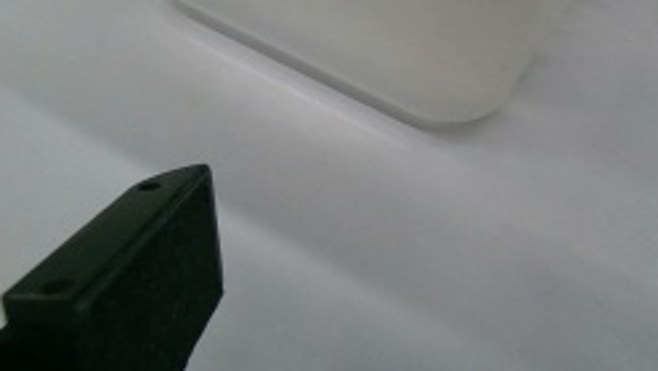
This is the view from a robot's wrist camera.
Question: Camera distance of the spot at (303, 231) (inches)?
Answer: Approx. 6.3 in

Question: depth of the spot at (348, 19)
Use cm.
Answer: Approx. 16.1 cm

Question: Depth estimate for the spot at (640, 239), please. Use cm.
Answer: Approx. 16.2 cm

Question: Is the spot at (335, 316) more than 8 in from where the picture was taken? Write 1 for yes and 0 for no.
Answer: 0

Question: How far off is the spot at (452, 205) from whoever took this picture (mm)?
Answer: Approx. 167 mm

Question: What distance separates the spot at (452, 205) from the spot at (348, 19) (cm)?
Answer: Approx. 6.1 cm

